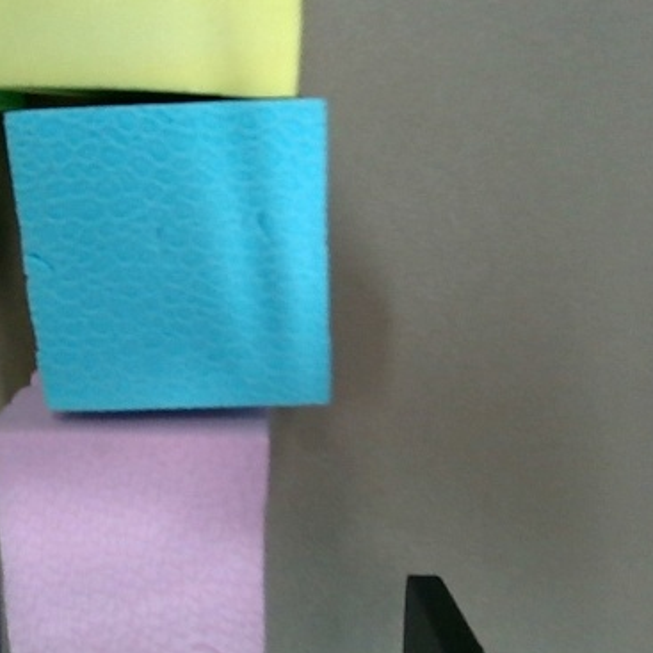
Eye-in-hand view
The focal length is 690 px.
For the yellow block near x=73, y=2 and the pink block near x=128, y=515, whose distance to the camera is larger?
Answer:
The pink block is further away.
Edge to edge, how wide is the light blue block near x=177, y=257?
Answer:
Something like 58mm.
